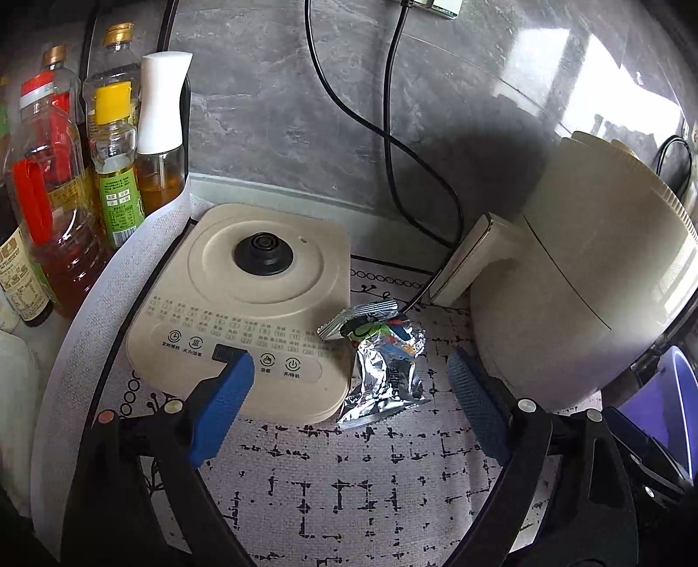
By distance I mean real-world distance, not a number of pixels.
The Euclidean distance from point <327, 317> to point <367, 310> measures 37 mm.
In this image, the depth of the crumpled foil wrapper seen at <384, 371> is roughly 186 mm.
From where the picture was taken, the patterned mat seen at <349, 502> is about 137 mm away.
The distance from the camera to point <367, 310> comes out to 194 mm.
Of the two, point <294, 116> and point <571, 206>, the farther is point <294, 116>.
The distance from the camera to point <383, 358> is 186 mm.
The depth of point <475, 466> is 170 mm.
